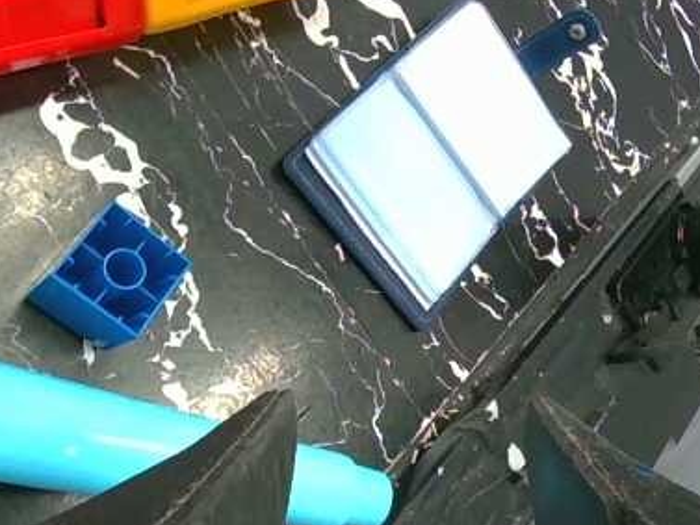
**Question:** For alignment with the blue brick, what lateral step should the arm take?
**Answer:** Left 95 mm.

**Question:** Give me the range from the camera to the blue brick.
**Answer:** 227 mm.

